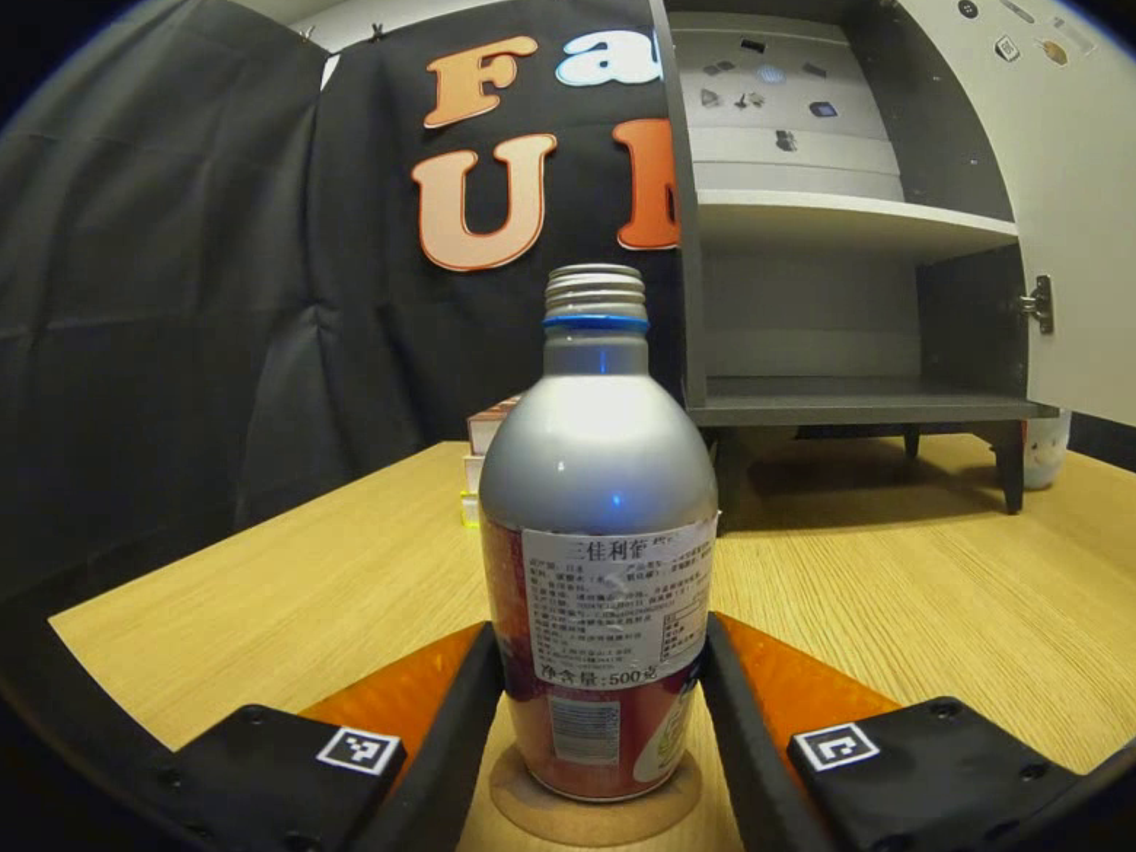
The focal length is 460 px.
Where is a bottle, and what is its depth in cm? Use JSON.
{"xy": [596, 494], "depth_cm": 9.3}
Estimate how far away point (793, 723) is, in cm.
7.2
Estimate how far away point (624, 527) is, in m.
0.092
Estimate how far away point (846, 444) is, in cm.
67.7
